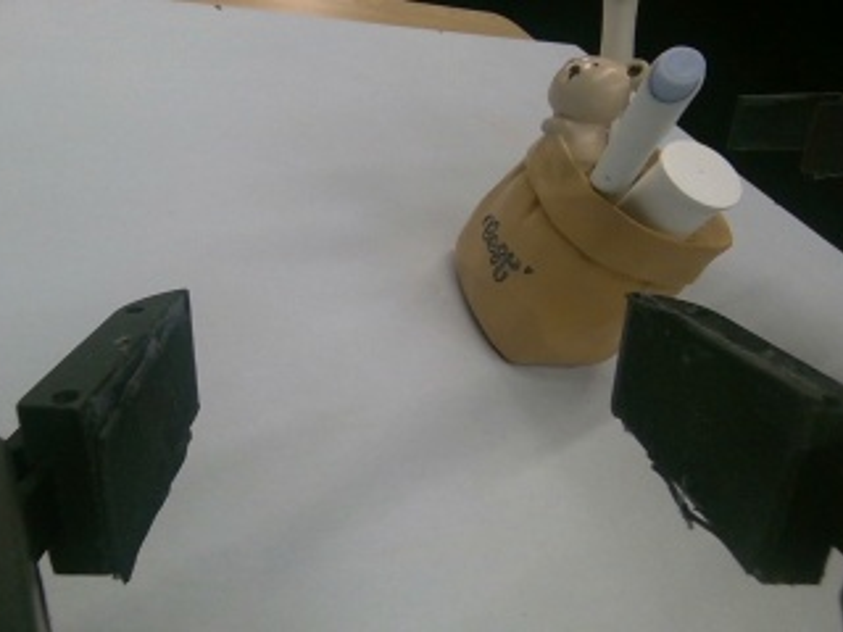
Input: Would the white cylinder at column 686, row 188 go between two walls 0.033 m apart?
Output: Yep.
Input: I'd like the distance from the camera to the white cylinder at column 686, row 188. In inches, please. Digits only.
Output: 6.6
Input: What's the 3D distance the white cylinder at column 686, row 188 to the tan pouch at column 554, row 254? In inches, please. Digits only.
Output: 1.8
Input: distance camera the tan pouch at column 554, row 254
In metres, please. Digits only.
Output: 0.201
